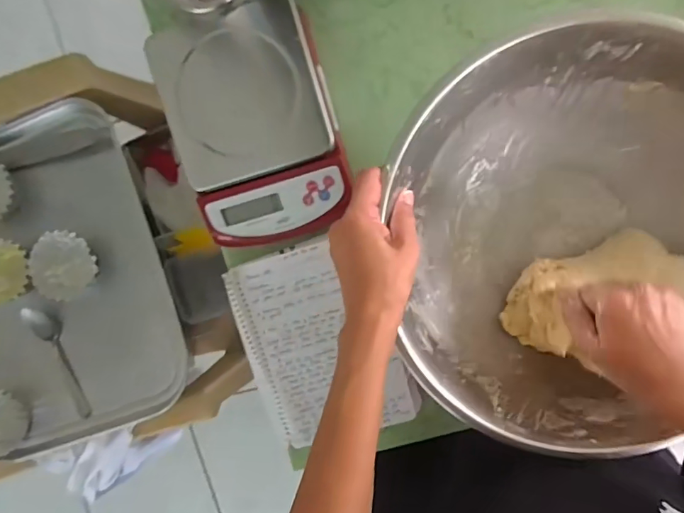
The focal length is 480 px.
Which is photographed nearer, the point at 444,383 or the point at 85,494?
the point at 444,383

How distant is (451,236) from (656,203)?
0.677ft

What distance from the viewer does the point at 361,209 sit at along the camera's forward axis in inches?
14.74

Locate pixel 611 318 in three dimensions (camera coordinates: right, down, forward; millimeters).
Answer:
(214, 49, 352)

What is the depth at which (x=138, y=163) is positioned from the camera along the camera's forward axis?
84.5 cm

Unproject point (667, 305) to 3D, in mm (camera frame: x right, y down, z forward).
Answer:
(259, 39, 347)

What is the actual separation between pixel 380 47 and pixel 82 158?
19.65 inches

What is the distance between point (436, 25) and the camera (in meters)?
0.493

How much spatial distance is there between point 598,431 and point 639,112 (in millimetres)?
291

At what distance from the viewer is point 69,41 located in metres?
1.399

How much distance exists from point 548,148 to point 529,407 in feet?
0.838

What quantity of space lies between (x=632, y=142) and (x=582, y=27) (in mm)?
134

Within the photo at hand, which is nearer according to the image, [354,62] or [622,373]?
[622,373]

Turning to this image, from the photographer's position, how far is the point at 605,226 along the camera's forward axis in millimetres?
464

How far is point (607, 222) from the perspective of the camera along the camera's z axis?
0.462 m

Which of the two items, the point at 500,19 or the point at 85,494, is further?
the point at 85,494

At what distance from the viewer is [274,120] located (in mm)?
590

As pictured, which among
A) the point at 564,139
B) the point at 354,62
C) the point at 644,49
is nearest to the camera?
the point at 644,49

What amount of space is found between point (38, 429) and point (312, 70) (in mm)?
657

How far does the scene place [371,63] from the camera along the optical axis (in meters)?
0.508

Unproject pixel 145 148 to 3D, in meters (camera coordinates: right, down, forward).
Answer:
(-0.315, -0.175, 0.860)

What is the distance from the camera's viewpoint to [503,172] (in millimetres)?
476

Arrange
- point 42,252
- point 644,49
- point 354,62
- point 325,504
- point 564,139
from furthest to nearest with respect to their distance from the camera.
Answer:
point 42,252 → point 354,62 → point 564,139 → point 644,49 → point 325,504
